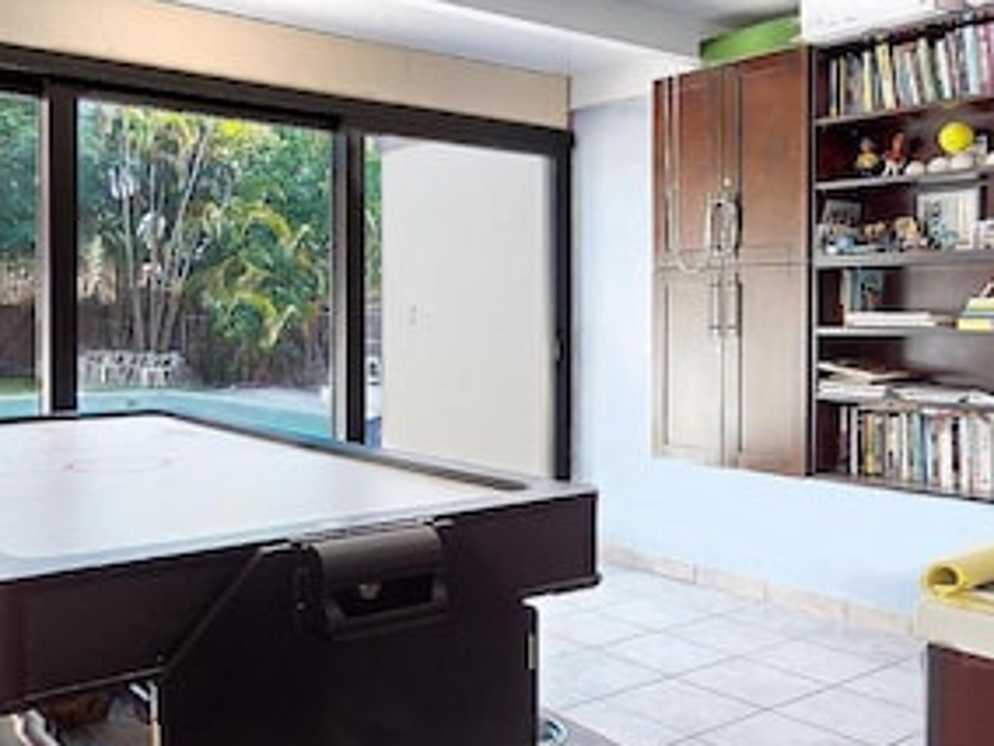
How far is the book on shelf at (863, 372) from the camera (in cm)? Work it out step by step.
Opposite edges: (814, 366), (910, 377)
Actual size ≈ 36.2 cm
Size in the image = √((910 - 814)² + (377 - 366)²) = 97 px
Focal length ≈ 1060 px
Depth = focal length × actual size / size in the image = 1060 × 36.2 / 97 = 395.6 cm
